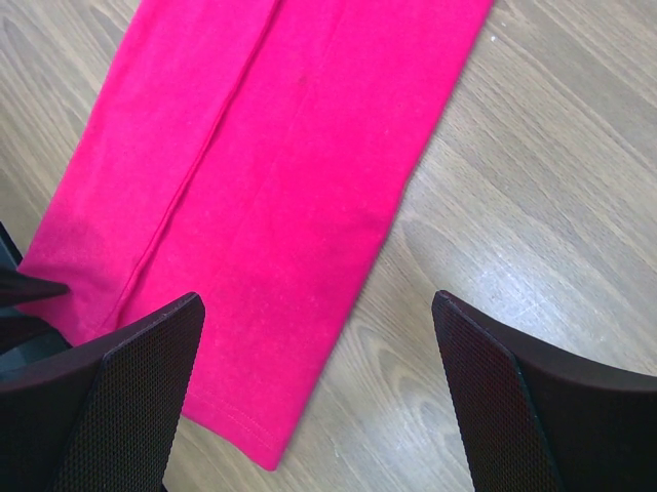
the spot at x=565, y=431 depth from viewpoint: 7 centimetres
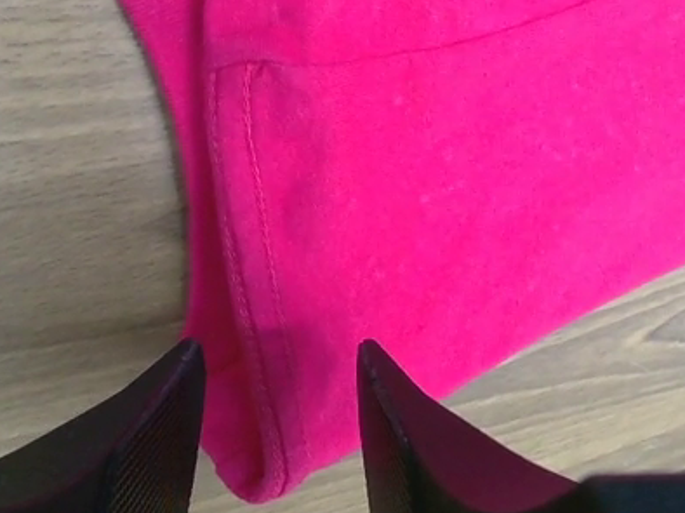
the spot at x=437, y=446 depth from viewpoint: 9 centimetres
